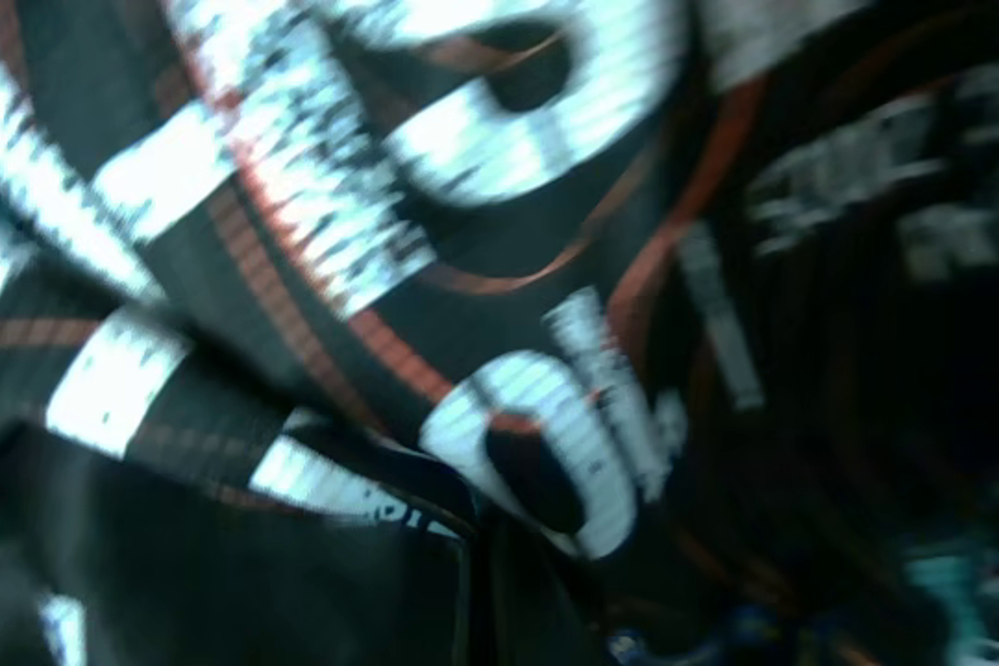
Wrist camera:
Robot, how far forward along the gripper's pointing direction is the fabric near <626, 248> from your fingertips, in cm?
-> 2.0cm.
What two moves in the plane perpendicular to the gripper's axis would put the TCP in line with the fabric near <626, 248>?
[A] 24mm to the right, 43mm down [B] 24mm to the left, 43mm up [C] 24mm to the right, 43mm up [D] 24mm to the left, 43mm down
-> C
